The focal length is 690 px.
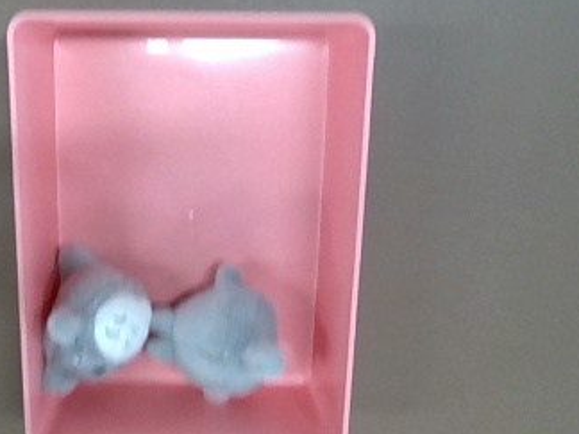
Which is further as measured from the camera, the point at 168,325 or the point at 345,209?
the point at 168,325

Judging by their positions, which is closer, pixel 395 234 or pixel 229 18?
pixel 229 18

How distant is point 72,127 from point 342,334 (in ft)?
0.880

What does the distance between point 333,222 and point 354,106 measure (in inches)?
3.75

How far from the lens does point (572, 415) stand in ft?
2.174

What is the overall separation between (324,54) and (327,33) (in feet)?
0.054

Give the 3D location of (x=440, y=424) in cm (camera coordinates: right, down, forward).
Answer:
(13.3, 18.7, 65.0)

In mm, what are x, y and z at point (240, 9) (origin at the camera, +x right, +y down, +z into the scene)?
(-39, -162, 538)

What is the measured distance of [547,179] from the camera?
1.978ft

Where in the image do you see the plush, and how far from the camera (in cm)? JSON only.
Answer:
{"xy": [159, 336], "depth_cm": 56.4}

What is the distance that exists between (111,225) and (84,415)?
0.155 m

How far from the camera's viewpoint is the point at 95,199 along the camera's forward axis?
56.2 centimetres

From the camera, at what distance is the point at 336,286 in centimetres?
54.6

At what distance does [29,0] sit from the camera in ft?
1.685

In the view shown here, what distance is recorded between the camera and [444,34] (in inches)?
22.11

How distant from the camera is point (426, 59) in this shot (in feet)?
1.853

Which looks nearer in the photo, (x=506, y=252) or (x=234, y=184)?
(x=234, y=184)

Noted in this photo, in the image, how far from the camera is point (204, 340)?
1.765ft
